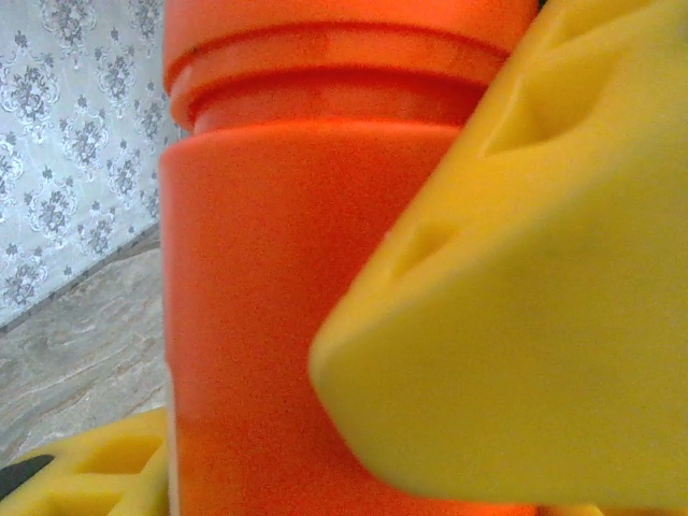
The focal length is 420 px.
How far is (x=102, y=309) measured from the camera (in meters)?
0.50

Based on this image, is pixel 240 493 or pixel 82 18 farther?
pixel 82 18

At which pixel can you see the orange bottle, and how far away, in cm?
(269, 324), 4.3 cm

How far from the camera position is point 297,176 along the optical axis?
0.04 m

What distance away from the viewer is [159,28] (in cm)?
53.5

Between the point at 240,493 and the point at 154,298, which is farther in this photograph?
the point at 154,298

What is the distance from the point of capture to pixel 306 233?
41 mm

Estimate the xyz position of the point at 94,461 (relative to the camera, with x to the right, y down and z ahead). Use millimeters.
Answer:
(-39, 31, 63)

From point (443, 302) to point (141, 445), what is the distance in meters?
0.06

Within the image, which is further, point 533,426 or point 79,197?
point 79,197

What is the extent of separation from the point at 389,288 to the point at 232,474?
0.108ft

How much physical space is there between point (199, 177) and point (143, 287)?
0.56m

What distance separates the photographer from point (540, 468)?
0.03 m

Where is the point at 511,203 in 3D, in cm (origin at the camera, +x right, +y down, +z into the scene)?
(1.1, -0.4, 2.8)

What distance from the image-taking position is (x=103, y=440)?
6.7 cm

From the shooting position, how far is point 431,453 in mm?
34

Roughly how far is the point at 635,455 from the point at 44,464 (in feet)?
0.24

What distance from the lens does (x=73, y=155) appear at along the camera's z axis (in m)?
0.47
